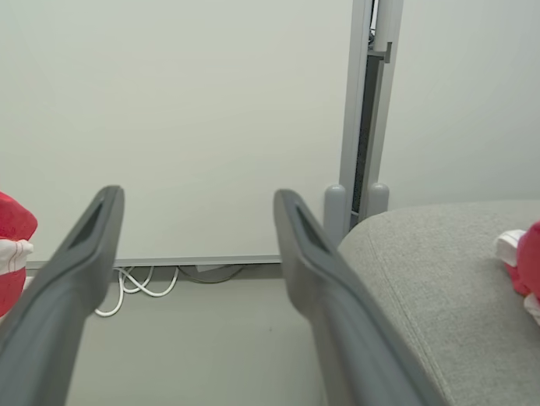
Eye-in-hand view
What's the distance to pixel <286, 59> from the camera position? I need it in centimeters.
64.5cm
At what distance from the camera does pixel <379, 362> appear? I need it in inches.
2.6in
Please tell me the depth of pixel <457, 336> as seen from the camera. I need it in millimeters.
313mm
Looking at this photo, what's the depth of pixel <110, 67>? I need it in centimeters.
61.2cm
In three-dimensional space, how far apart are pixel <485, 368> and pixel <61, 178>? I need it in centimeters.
71.2cm
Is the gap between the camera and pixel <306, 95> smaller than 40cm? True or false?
false
